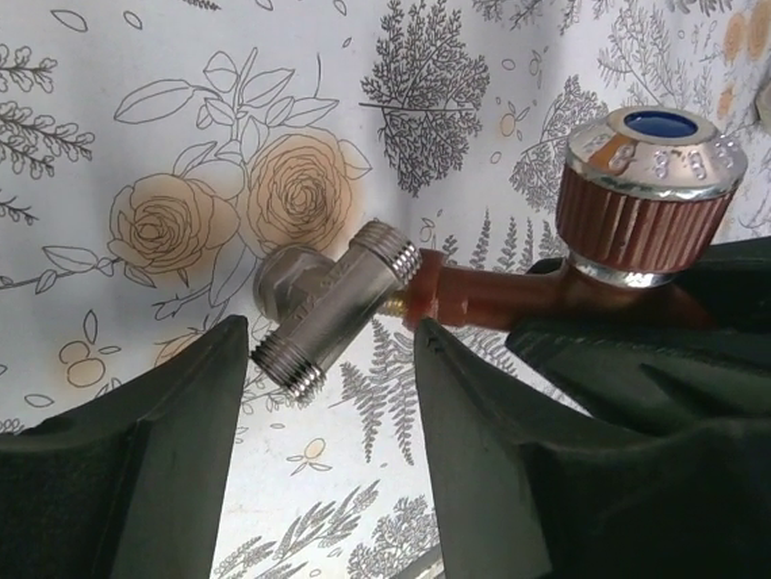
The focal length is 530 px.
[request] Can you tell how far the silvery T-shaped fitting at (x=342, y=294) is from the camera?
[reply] Around 0.139 m.
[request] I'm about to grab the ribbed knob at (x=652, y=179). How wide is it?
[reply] Best guess: 0.037 m.
